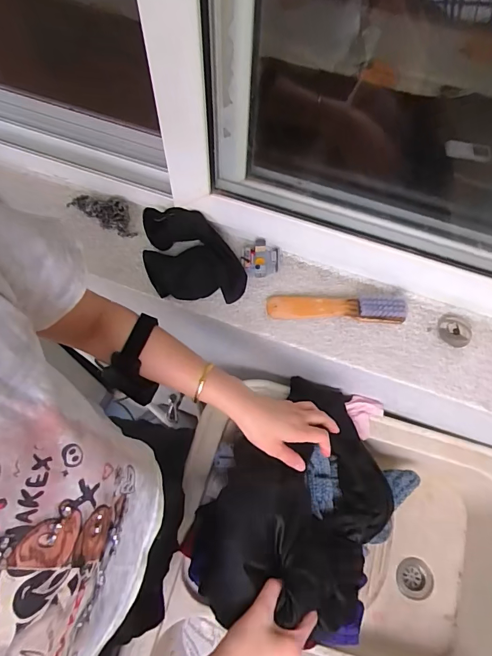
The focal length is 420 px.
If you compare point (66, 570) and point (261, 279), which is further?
point (261, 279)

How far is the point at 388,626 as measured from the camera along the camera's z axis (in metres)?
0.701

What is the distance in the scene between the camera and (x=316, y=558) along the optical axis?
0.504 m

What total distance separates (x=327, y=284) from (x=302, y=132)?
1.097ft

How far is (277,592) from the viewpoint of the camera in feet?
1.551

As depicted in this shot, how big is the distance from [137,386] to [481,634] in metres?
0.706

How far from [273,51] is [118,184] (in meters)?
1.062

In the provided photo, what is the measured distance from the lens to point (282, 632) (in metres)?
0.449

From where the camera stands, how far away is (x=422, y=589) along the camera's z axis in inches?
28.58

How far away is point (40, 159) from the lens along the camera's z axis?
658mm

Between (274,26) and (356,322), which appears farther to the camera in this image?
(274,26)

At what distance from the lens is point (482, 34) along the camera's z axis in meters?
1.501

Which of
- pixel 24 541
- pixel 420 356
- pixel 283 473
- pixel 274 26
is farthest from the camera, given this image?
pixel 274 26

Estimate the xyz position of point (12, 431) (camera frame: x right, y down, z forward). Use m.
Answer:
(-0.145, 0.065, 0.260)

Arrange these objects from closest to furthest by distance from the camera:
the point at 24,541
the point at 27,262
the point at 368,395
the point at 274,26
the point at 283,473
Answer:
1. the point at 24,541
2. the point at 27,262
3. the point at 283,473
4. the point at 368,395
5. the point at 274,26

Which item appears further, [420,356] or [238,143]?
[420,356]

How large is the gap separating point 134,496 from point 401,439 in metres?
0.477

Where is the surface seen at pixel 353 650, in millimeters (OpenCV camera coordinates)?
(169, 507, 657)

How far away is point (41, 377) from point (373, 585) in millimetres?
683

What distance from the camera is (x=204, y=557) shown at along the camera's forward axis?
0.520 meters

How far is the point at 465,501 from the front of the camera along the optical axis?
2.473 feet

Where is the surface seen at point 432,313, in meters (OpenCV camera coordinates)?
(0.285, -0.022, 0.638)

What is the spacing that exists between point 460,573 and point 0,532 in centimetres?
77.7
